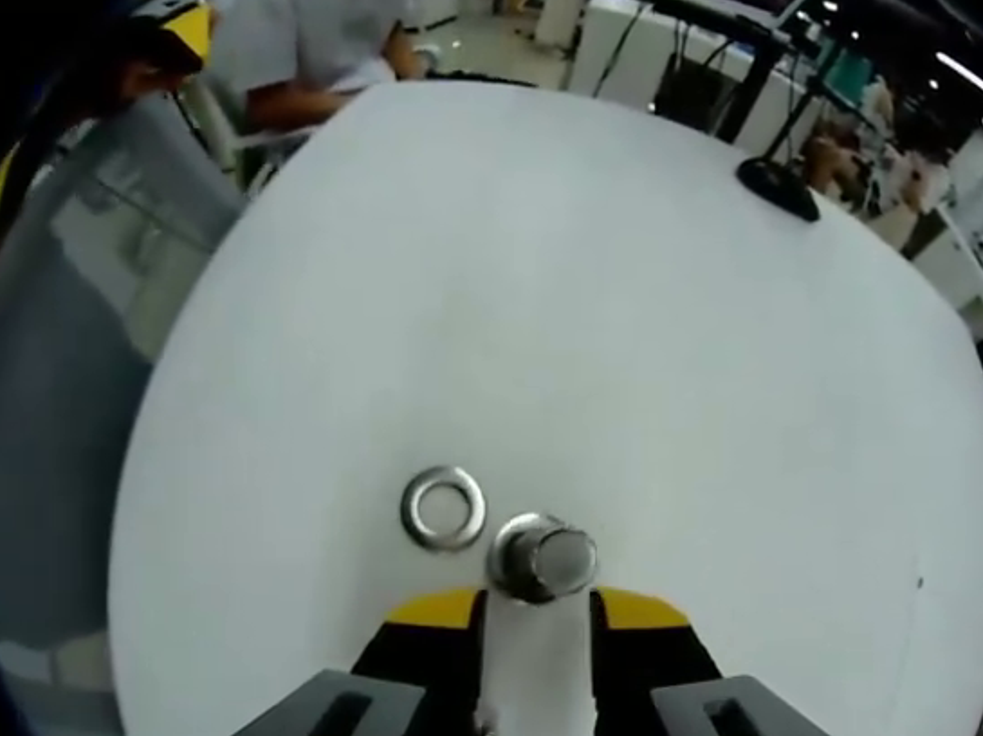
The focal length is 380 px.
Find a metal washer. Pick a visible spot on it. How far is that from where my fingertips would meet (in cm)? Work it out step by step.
Where the fingertips would meet: at (534, 600), depth: about 12.5 cm
Metal washer: at (435, 478), depth: about 15.8 cm
Forward = object depth - fingertip depth = 15.8 - 12.5 = 3.3 cm
Right of the fingertips: about -4.1 cm
Down from the fingertips: about -3.9 cm
Straight-line distance = sqrt(forward^2 + right^2 + down^2) = sqrt(3.3^2 + (-4.1)^2 + (-3.9)^2) = 6.6 cm
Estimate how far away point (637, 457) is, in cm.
17.3
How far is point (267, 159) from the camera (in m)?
0.565
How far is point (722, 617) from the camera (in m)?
0.151
